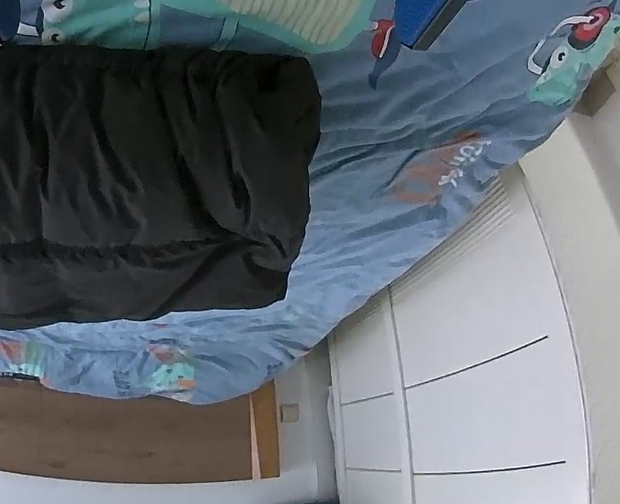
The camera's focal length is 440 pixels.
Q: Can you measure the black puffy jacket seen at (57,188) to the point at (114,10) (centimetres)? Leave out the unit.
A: 14.3
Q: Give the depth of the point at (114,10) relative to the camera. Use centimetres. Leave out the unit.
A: 26.8
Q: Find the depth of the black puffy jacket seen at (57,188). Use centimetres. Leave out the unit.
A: 26.7
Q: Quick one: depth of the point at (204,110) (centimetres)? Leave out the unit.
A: 27.4
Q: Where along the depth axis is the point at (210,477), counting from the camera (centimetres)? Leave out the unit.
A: 165.6
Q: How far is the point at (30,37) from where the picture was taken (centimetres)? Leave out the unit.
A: 26.4
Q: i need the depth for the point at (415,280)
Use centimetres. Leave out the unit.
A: 139.3
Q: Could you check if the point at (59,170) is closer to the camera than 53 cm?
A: yes
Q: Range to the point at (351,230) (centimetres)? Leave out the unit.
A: 69.6
